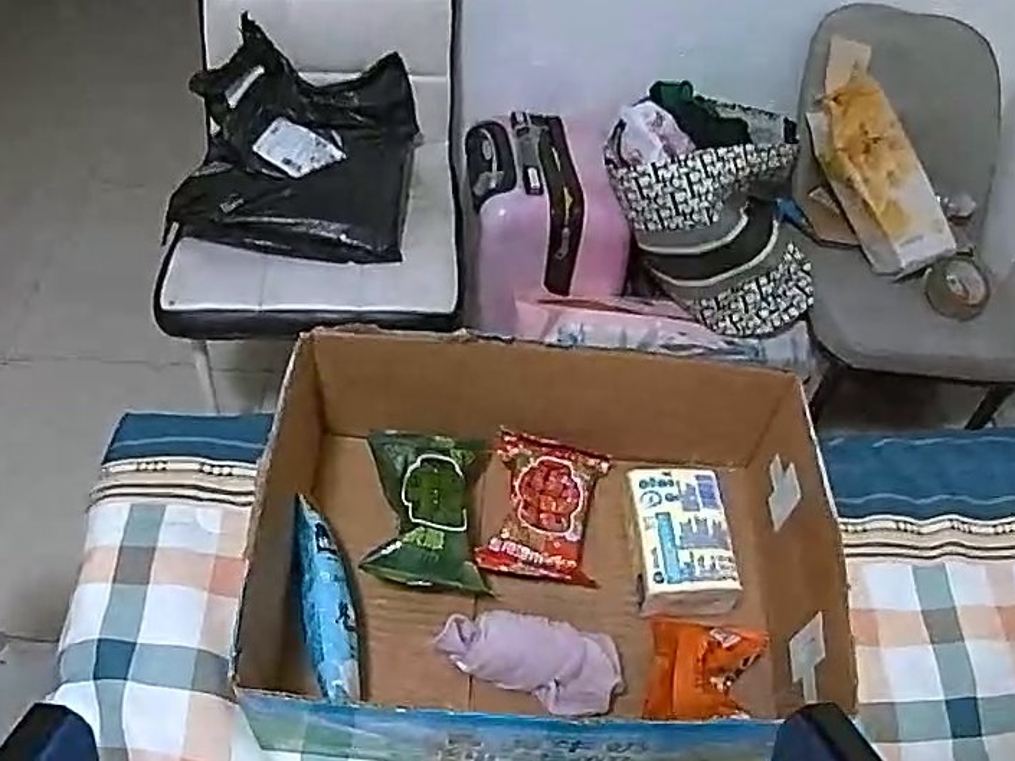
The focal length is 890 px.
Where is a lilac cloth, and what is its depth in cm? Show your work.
Pixel: (533, 658)
Endpoints: (439, 632), (621, 688)
Span in pixels = √((621 - 439)² + (688 - 632)²) = 190 px
True span ≈ 11.1 cm
Distance = focal length · true span / span in pixels = 890 · 11.1 / 190 = 52.0 cm
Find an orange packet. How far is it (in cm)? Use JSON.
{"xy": [698, 669], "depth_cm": 49.0}
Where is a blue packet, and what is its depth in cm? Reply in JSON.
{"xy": [327, 604], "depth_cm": 52.3}
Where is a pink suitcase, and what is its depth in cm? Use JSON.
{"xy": [547, 230], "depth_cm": 123.1}
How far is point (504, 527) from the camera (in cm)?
56.9
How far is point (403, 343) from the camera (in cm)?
56.7
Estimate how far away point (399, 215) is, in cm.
125.4
